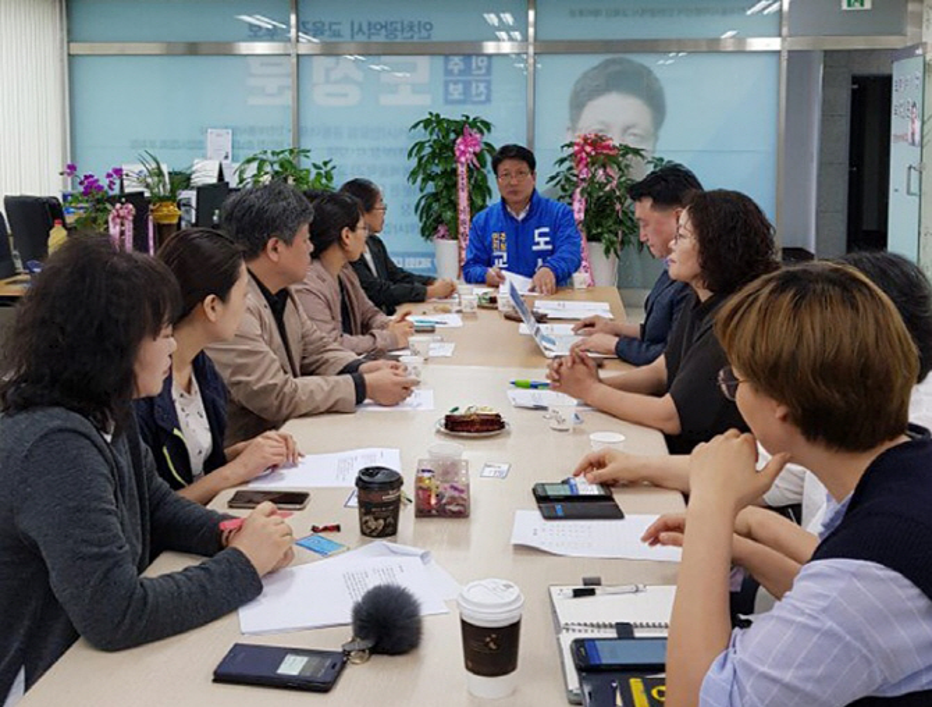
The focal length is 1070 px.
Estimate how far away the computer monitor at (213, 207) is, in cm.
597.7
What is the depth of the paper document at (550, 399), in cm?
308.4
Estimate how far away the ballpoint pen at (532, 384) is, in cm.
330.1
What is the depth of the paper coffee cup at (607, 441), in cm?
263.1
